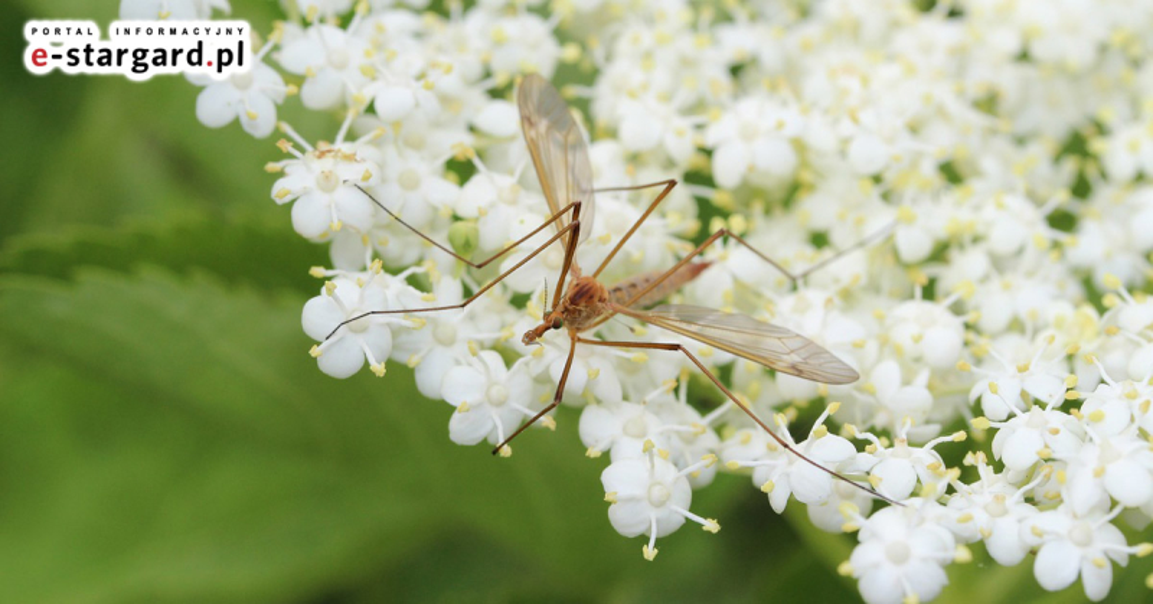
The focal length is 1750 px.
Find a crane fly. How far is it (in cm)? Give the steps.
Location: (636, 291)
Endpoints: (376, 201), (887, 499)
Span in pixels = sqrt((887 - 376)^2 + (499 - 201)^2) = 592 px
Real span ≈ 3.9 cm
Distance from the camera = focal length * real span / span in pixels = 1750 * 3.9 / 592 = 11.5 cm
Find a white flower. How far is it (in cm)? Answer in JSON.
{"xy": [791, 467], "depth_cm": 10.7}
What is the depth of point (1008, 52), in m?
0.139
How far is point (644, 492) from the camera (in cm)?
10.7
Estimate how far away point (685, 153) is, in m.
0.125
